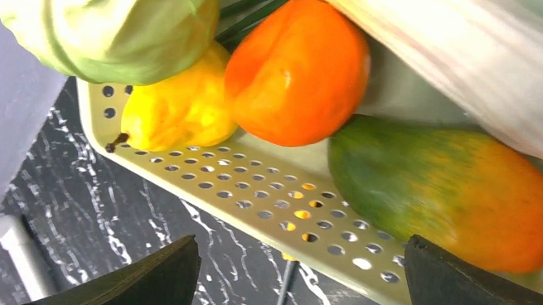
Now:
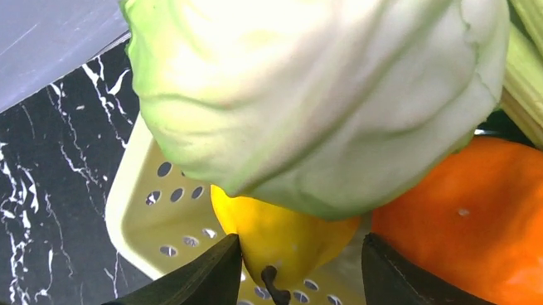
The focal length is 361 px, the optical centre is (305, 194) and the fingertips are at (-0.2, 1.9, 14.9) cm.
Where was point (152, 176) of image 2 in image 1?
[101, 98]
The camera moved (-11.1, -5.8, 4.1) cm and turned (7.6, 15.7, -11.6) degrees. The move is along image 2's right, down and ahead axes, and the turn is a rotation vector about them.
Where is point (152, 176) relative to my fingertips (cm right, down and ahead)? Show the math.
Match in image 1: (101, 98)
Lens distortion: small
With the camera's turn undone = (101, 98) rotated by (-7.6, -15.7, 11.6) degrees = (-20, 76)
Shift in x = -20 - 152 = -172 px
Pixels from centre = -20 - 305 = -325 px
Depth = (focal length * move right - pixels from centre * move ahead) / shift = (361 * (-11.1) - (-325) * 4.1) / (-172) = (-4007.1 - (-1332.5)) / (-172) = -2674.6 / (-172) = 15.5 cm
Right of the camera = (x - centre x) * depth / focal length = (152 - 305) * 15.5 / 361 = -6.6 cm
Down from the camera = (y - centre y) * depth / focal length = (176 - 194) * 15.5 / 361 = -0.8 cm
Offset = (right, down, depth) - fingertips = (-6.6, -0.8, 15.5) - (-0.2, 1.9, 14.9) = (-6.4, -2.7, 0.6) cm
Between the fingers? no
